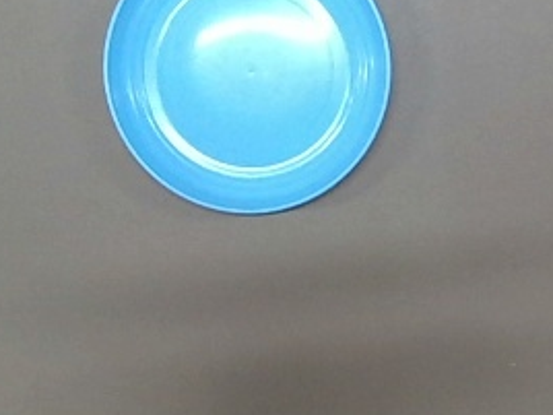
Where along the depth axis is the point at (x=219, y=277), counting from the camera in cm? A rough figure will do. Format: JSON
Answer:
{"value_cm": 60}
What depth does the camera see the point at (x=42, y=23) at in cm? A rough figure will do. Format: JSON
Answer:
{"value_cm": 58}
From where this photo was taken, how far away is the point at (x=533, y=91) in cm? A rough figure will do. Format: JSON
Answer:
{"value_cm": 56}
